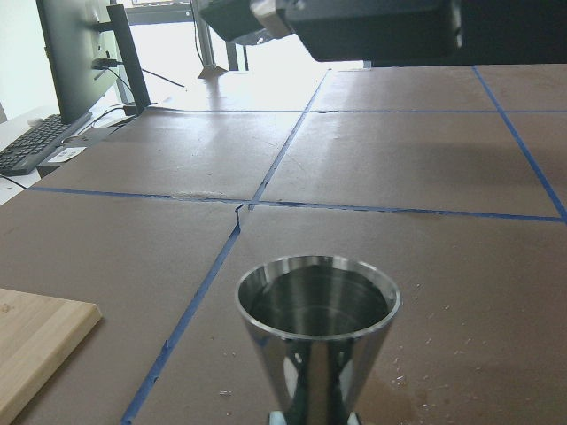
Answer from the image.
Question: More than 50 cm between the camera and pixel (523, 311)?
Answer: Nope.

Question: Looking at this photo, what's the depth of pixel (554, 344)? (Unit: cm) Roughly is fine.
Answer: Approximately 35 cm.

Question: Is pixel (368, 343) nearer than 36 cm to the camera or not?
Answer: Yep.

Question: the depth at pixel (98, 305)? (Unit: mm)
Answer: Approximately 431 mm.

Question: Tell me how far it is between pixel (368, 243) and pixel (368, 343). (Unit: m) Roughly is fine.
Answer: Approximately 0.34 m.

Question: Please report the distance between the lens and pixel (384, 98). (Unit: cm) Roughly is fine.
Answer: Approximately 96 cm.

